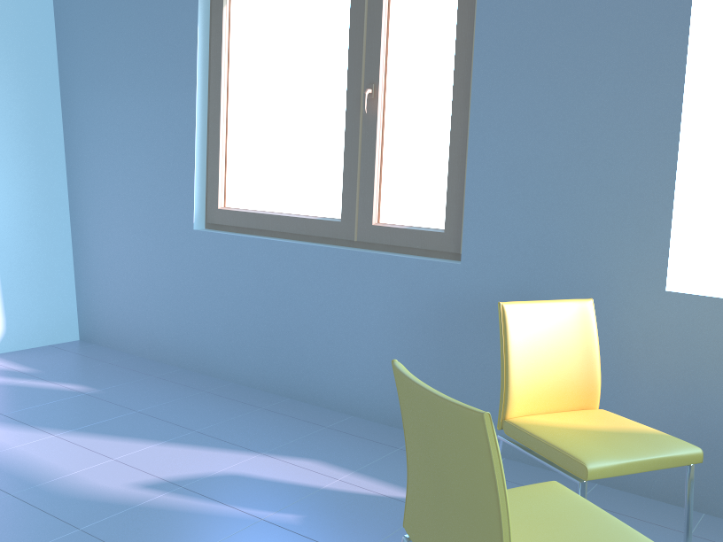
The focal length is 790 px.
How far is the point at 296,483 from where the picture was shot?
2.67 meters

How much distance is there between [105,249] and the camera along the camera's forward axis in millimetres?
4258

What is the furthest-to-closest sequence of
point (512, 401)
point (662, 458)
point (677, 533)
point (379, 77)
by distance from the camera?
1. point (379, 77)
2. point (677, 533)
3. point (512, 401)
4. point (662, 458)

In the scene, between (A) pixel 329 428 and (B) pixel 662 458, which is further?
(A) pixel 329 428

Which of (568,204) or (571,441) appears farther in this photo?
(568,204)

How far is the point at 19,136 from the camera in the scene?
13.7 ft

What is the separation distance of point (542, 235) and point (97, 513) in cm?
174

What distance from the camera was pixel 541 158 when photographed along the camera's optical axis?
9.16ft

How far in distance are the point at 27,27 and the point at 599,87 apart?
3124 millimetres

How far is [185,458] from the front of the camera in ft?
9.33

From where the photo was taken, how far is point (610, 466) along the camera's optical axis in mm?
1968

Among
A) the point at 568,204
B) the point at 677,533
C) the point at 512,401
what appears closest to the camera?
the point at 512,401

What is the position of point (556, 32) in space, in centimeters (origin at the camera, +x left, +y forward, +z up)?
(-68, 272, 83)

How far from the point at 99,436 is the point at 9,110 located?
204cm

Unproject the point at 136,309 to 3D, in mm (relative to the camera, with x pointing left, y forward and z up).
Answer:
(1186, 4153, -203)

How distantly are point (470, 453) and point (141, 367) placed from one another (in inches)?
116

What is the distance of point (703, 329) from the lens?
8.32 ft

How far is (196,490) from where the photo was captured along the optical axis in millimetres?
2583

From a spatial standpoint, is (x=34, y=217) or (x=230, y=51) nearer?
(x=230, y=51)

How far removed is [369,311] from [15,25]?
2550 mm

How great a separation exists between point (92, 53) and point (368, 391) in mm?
2386

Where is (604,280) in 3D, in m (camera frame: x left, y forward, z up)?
(-0.84, 2.71, -0.03)

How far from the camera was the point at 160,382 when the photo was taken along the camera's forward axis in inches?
147
